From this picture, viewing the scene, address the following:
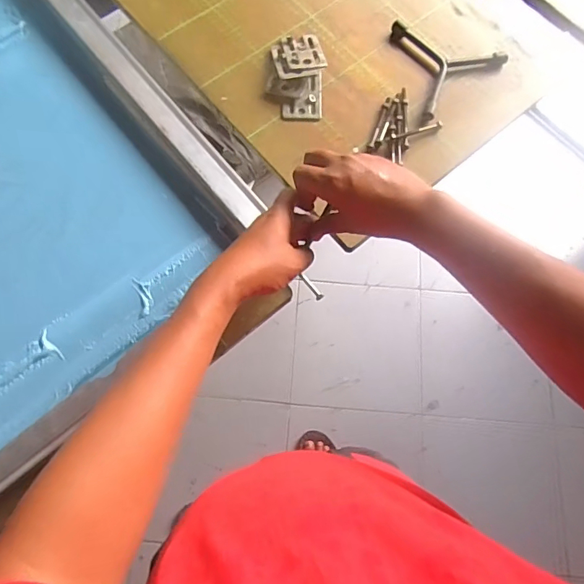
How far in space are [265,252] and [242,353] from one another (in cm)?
101.9

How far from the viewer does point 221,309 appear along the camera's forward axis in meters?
0.374

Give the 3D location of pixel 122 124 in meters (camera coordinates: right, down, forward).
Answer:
(-0.209, -0.208, 0.567)

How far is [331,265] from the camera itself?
1541mm

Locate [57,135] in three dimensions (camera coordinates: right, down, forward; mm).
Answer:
(-287, -192, 560)

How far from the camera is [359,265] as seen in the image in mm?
1532

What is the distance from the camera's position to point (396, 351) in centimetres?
142.9

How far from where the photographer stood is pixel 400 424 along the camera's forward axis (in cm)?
138.4

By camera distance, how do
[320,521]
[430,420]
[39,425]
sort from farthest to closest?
[430,420], [39,425], [320,521]

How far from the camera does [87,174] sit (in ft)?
1.847

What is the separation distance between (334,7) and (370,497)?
0.638 meters

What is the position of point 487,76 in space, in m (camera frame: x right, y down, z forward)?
(0.268, -0.295, 0.626)

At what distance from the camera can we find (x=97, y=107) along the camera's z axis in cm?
57.1

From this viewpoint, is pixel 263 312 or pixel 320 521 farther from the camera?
pixel 263 312

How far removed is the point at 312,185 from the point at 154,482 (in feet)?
0.910

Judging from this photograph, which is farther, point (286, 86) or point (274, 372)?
point (274, 372)

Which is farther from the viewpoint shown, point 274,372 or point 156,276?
point 274,372

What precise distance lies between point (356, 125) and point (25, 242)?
1.405 feet

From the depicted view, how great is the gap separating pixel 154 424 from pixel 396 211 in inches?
10.29

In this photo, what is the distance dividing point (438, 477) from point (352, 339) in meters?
0.470

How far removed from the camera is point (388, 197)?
1.312 ft

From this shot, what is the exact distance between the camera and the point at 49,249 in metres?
0.538

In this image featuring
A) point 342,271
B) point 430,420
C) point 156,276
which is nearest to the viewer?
point 156,276
